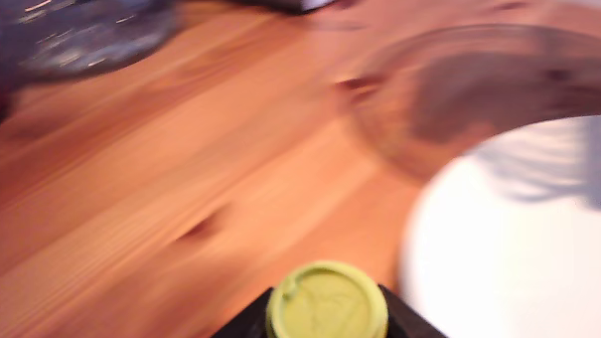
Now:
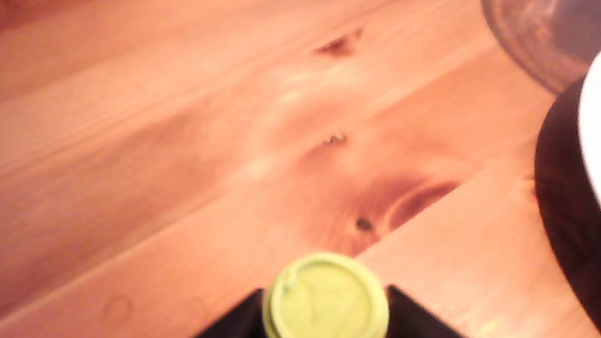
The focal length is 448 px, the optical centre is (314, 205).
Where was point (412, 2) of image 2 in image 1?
[272, 167]
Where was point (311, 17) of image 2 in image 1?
[177, 202]
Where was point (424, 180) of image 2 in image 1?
out of view
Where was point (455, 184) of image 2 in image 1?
out of view
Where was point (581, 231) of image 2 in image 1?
out of view
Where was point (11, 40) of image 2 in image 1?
out of view
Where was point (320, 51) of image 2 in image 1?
[185, 236]
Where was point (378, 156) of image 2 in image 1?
out of view
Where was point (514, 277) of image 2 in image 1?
out of view
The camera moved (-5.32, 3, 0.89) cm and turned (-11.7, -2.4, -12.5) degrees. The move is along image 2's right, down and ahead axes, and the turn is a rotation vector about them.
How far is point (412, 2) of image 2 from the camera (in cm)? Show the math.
In image 1: (272, 167)
Lens distortion: small
Without the rotation = (272, 167) rotated by (11.7, 2.4, 12.5) degrees = (309, 66)
Disparity in x = 309 - 412 = -103 px
Pixels from centre = 309 - 314 = -5 px
Depth = (focal length × move right - pixels from centre × move ahead) / disparity = (448 × (-5.32) - (-5) × 0.89) / (-103) = (-2383.36 - (-4.45)) / (-103) = -2378.91 / (-103) = 23.1 cm
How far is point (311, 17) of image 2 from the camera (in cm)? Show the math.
In image 1: (177, 202)
Lens distortion: small
Without the rotation = (177, 202) rotated by (11.7, 2.4, 12.5) degrees = (208, 82)
Disparity in x = 208 - 311 = -103 px
Pixels from centre = 208 - 314 = -106 px
Depth = (focal length × move right - pixels from centre × move ahead) / disparity = (448 × (-5.32) - (-106) × 0.89) / (-103) = (-2383.36 - (-94.34)) / (-103) = -2289.02 / (-103) = 22.2 cm
